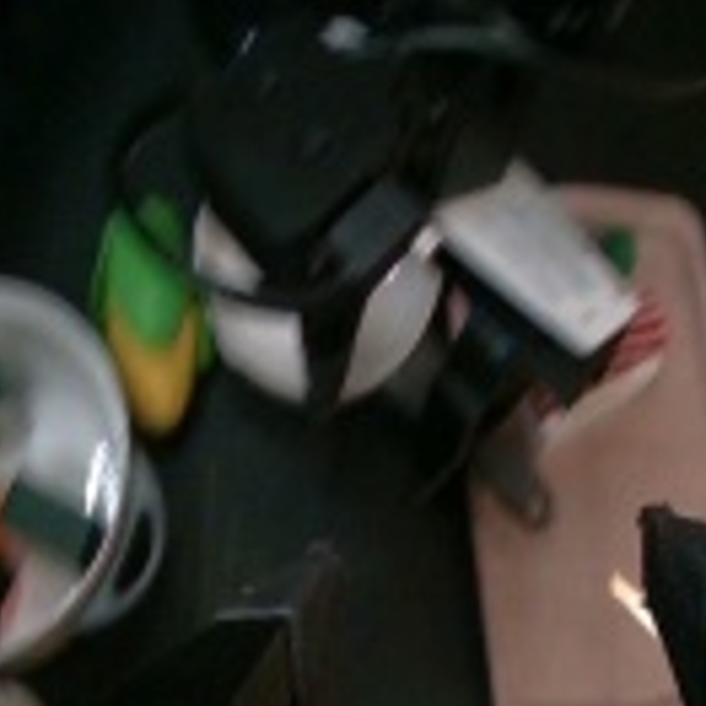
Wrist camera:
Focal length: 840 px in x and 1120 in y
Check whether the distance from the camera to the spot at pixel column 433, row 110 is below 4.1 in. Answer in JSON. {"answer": false}
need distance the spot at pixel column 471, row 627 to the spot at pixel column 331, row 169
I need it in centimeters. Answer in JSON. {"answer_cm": 23.3}
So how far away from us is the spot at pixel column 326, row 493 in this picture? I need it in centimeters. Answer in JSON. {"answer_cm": 41.5}
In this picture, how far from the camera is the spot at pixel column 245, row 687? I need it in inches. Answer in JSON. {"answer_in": 3.9}
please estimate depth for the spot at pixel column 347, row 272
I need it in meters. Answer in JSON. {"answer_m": 0.216}
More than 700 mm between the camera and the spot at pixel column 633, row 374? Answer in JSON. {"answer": false}
